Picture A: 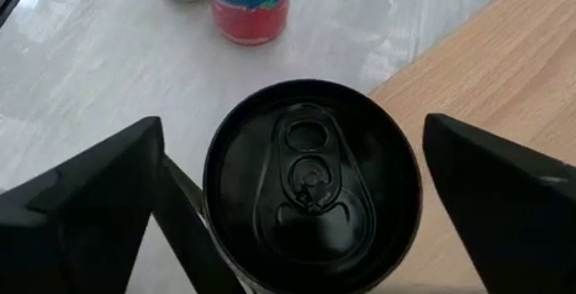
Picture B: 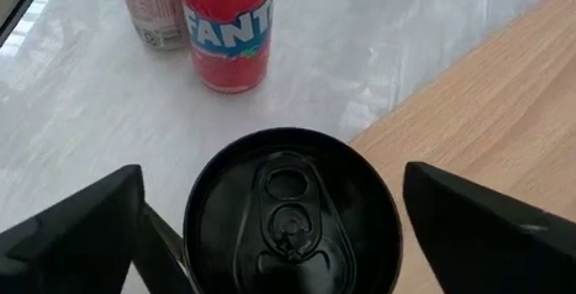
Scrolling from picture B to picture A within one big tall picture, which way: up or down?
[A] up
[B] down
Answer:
[B]
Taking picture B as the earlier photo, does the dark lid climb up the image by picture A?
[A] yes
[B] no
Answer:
[A]
